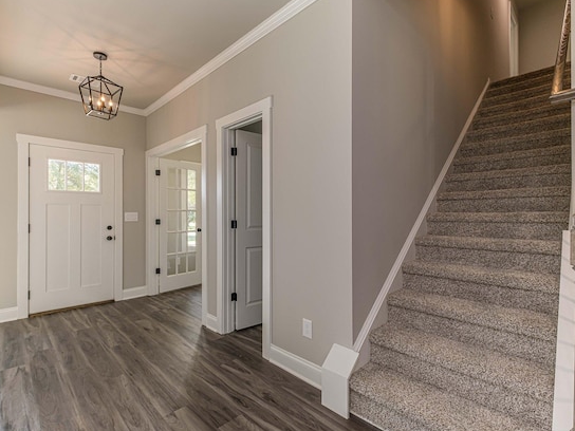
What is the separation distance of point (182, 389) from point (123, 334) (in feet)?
4.16

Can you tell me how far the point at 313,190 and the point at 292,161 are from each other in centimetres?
31

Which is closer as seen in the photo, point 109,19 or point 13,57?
point 109,19

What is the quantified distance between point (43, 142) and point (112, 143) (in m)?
0.77

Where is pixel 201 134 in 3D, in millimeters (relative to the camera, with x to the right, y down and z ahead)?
(-924, -862, 3308)

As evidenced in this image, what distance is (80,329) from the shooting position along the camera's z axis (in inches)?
122

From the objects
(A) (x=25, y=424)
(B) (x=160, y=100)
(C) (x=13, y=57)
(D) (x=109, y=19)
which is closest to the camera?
(A) (x=25, y=424)

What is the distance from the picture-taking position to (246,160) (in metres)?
3.18

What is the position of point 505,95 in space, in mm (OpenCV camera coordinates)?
(2600, -1437, 3919)

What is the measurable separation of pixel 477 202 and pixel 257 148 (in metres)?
2.08

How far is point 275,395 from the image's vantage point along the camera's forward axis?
2.05 metres

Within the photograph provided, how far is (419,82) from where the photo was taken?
268 cm

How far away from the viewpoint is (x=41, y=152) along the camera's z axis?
139 inches

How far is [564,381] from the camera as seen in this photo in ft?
4.67

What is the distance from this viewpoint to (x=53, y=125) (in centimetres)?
364

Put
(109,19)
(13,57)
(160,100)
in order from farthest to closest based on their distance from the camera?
(160,100) > (13,57) > (109,19)

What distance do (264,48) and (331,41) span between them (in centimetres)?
73

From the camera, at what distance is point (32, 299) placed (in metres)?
3.47

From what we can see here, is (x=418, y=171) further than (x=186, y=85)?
No

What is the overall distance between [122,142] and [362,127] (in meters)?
3.53

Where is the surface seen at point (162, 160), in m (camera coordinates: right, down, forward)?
(-1.84, -0.81, 4.51)

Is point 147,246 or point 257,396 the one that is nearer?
point 257,396

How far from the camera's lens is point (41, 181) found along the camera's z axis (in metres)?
3.53
